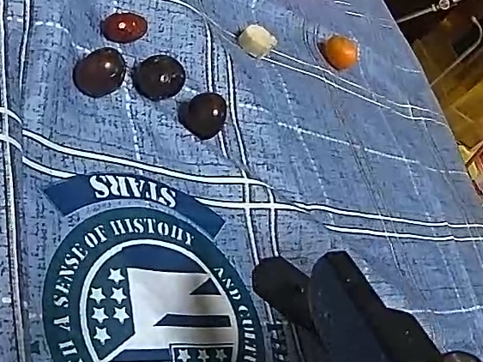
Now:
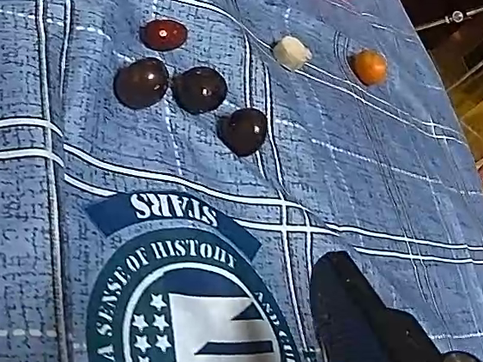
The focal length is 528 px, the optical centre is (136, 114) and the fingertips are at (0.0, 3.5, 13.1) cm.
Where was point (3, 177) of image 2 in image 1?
out of view
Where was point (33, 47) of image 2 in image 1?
out of view
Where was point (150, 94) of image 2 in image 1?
[108, 82]
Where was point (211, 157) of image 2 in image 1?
[172, 140]
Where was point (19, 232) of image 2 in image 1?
out of view
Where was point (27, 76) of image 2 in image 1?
out of view
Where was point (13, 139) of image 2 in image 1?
out of view
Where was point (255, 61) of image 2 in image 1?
[217, 49]
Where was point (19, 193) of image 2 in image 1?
out of view
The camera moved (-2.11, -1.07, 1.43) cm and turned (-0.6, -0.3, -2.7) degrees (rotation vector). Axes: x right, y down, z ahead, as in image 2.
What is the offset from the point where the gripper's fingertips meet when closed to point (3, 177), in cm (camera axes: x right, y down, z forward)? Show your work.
Same point in image 1: out of view, so can't triangulate
Depth by eye ~ 19.9 cm
Right of the camera = (x - centre x) * depth / focal length = (3 - 136) * 19.9 / 528 = -5.0 cm
Down from the camera = (y - centre y) * depth / focal length = (177 - 114) * 19.9 / 528 = 2.4 cm
From the fingertips = (right, down, depth) - fingertips = (-5.0, 2.4, 19.9) - (0.0, 3.5, 13.1) = (-5.0, -1.1, 6.8) cm
Between the fingers? no
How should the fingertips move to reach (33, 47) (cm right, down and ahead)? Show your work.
Same point in image 1: out of view, so can't triangulate
Depth by eye ~ 24.8 cm
Right of the camera = (x - centre x) * depth / focal length = (33 - 136) * 24.8 / 528 = -4.8 cm
Down from the camera = (y - centre y) * depth / focal length = (47 - 114) * 24.8 / 528 = -3.1 cm
From the fingertips = (right, down, depth) - fingertips = (-4.8, -3.1, 24.8) - (0.0, 3.5, 13.1) = (-4.8, -6.6, 11.7) cm
Between the fingers? no
